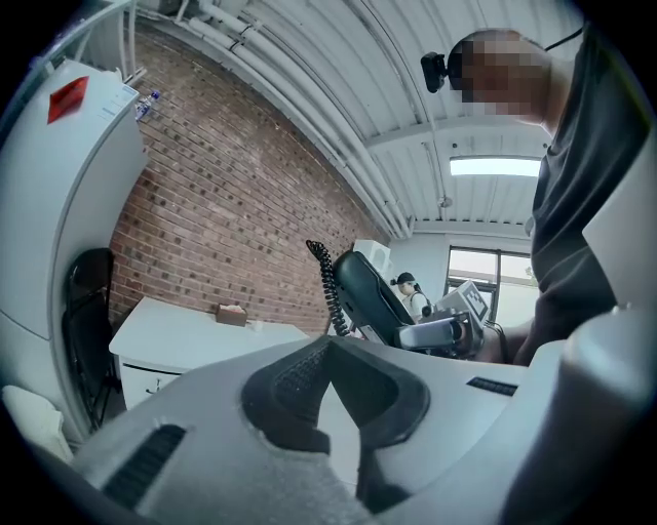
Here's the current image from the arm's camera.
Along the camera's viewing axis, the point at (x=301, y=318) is 5 feet out.
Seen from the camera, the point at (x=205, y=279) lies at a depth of 3 feet.
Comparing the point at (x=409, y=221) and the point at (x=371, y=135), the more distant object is the point at (x=409, y=221).
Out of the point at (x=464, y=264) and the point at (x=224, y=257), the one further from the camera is the point at (x=464, y=264).
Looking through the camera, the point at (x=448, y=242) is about 8 feet away.
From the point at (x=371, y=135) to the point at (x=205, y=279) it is 7 feet.
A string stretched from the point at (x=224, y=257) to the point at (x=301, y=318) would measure 3 feet.
